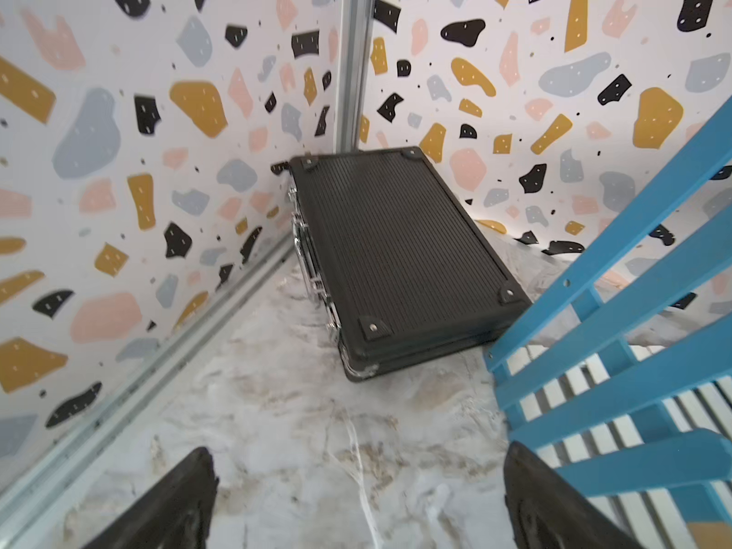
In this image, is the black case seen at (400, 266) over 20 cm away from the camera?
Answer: yes
